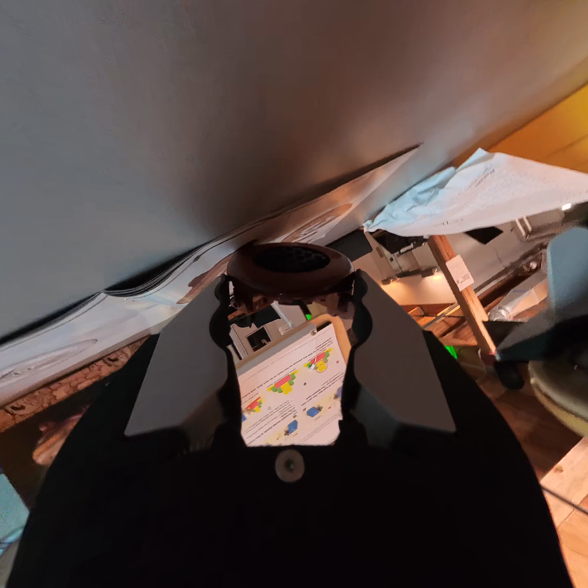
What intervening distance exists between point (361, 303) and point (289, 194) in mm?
61

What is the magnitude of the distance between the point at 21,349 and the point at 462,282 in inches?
161.16

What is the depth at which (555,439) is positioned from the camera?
8.201ft

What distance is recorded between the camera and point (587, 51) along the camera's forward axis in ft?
0.503

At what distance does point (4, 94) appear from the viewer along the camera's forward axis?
0.031 metres

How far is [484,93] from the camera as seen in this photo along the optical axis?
125 millimetres

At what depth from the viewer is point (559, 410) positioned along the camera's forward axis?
0.121 m

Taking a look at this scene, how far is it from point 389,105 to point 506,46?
5.1cm

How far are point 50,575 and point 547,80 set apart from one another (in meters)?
0.314

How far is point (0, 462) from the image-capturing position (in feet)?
0.900

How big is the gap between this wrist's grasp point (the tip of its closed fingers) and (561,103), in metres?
0.406

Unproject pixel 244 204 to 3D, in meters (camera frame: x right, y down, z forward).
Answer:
(-0.020, -0.036, 0.100)

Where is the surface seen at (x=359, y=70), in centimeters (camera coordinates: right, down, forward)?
(1.6, -5.5, 6.1)

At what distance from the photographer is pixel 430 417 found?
6.3 cm

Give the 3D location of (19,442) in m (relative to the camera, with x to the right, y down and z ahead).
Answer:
(-0.316, 0.171, 0.284)

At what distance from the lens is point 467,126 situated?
0.175 m

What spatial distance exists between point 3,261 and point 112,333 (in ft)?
0.588

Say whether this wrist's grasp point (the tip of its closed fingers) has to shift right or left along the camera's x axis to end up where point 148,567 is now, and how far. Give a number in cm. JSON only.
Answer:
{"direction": "left", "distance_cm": 2.1}

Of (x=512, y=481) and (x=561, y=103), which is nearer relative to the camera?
(x=512, y=481)

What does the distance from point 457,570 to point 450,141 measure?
0.787 feet

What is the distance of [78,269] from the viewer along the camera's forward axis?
0.267 feet

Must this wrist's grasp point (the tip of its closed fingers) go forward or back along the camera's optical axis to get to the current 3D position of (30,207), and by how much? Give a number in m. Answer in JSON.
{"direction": "back", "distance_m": 0.105}

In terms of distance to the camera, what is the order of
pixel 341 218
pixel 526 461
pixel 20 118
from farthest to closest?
1. pixel 341 218
2. pixel 526 461
3. pixel 20 118

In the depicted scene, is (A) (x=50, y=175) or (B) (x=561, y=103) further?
(B) (x=561, y=103)

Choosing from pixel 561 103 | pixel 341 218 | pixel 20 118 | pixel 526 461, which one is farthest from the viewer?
pixel 561 103

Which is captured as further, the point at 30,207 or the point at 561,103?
the point at 561,103

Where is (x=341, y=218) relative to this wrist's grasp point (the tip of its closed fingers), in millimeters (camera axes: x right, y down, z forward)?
(51, -66, 104)
